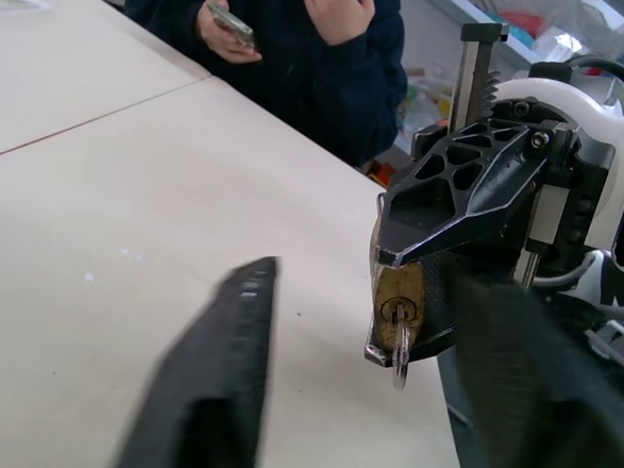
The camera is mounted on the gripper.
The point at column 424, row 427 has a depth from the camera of 30 centimeters.
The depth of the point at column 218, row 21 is 65 centimeters.
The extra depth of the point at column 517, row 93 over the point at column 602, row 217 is 2 centimeters.
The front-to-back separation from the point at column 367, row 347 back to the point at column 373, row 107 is 69 centimeters.
